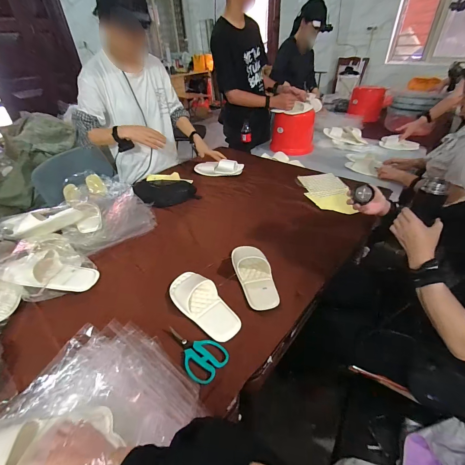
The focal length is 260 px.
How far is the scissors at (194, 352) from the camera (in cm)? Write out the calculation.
Opposite edges: (166, 331), (216, 373)
True size parallel to the image plane ≈ 14.2 cm
Size in the image = sqrt((216 - 166)^2 + (373 - 331)^2) = 65 px
Depth = focal length * true size / size in the image = 260 * 14.2 / 65 = 56.8 cm
